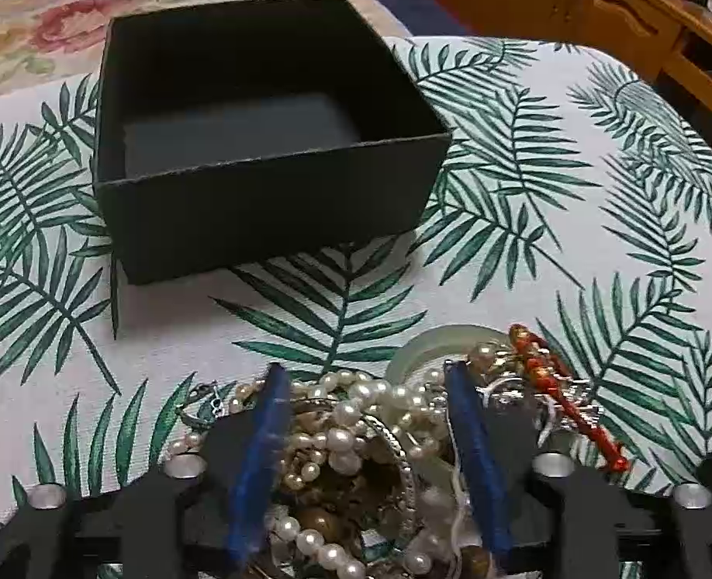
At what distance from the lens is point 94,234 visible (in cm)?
18.6

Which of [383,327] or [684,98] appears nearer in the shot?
[383,327]

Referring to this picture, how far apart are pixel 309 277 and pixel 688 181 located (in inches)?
11.58

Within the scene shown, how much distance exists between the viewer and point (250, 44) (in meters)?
0.23

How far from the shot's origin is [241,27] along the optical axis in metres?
0.22

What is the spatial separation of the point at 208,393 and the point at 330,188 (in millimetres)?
84

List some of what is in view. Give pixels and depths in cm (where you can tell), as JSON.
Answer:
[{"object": "floral cover", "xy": [61, 23], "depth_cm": 81.5}, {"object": "open black box", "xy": [263, 194], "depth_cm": 15.9}, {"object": "pale green ring", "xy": [441, 345]}]

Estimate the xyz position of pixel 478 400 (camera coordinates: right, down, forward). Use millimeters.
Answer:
(26, 24, 97)

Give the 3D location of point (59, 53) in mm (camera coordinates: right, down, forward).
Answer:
(-610, -463, 744)

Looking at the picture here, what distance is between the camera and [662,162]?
29.4 cm

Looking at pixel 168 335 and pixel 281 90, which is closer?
pixel 168 335

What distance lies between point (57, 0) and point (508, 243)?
1.28 m

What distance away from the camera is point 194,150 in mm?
220

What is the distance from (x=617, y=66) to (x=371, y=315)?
387mm

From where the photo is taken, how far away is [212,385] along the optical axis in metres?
0.16

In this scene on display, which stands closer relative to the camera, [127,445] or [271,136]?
[127,445]

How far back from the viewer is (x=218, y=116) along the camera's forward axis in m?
0.24

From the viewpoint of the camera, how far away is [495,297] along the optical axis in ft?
0.66
